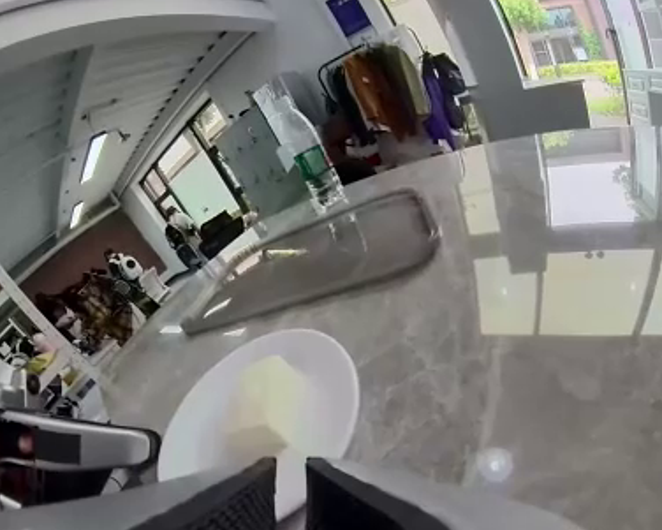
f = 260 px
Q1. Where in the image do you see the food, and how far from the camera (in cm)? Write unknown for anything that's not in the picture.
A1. (270, 402), 13.1 centimeters

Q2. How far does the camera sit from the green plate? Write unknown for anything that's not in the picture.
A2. unknown

